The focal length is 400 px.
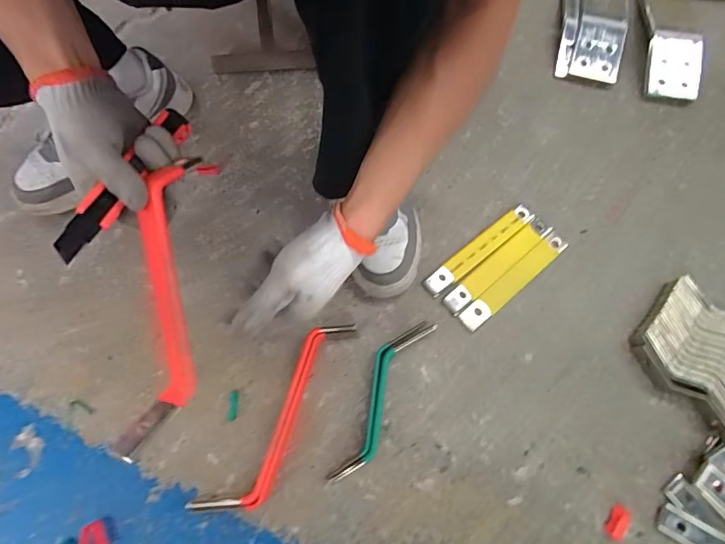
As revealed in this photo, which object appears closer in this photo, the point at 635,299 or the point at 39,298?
the point at 635,299

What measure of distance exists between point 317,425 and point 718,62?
873 millimetres

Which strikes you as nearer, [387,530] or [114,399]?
[387,530]

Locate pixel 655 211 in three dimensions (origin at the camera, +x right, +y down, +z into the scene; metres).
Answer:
(0.416, -0.086, 0.549)

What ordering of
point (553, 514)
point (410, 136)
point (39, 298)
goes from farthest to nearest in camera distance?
point (39, 298) → point (553, 514) → point (410, 136)

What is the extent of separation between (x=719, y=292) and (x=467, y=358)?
0.364m

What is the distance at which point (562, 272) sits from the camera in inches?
21.28

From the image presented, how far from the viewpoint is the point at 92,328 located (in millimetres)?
557

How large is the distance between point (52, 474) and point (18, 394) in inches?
4.33

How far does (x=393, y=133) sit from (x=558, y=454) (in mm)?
414

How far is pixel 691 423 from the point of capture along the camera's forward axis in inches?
18.64

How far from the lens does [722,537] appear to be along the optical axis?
436 millimetres

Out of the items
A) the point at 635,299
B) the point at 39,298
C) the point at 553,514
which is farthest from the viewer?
the point at 39,298

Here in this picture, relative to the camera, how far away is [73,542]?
487 millimetres

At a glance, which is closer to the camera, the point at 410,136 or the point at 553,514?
the point at 410,136

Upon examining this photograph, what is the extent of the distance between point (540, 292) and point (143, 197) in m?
0.468

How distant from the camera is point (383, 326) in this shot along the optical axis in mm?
531

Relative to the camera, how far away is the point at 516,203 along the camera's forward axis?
56.5 centimetres

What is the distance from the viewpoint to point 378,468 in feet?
1.602

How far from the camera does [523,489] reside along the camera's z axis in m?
0.470

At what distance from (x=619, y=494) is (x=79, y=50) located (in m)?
0.710

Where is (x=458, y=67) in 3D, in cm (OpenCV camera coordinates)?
(8.3, -17.4, 32.9)

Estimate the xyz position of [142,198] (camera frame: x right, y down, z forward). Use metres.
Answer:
(-0.179, -0.061, 0.337)
